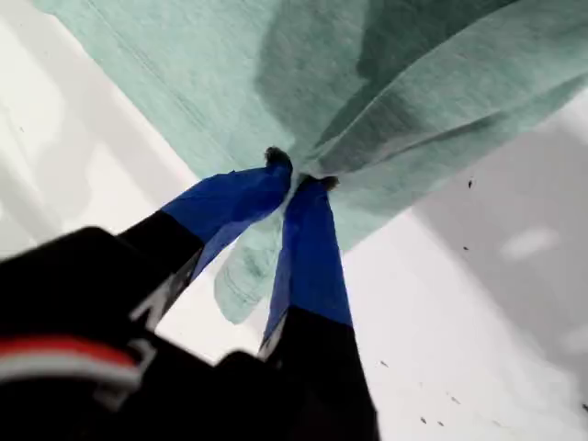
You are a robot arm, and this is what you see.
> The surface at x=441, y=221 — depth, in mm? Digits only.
184
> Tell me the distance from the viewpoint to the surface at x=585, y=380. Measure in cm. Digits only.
18.5
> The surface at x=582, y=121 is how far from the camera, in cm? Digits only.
14.2
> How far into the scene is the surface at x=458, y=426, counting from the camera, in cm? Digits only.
24.1
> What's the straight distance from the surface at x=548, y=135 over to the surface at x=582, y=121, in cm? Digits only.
1.0
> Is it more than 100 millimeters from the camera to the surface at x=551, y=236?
yes
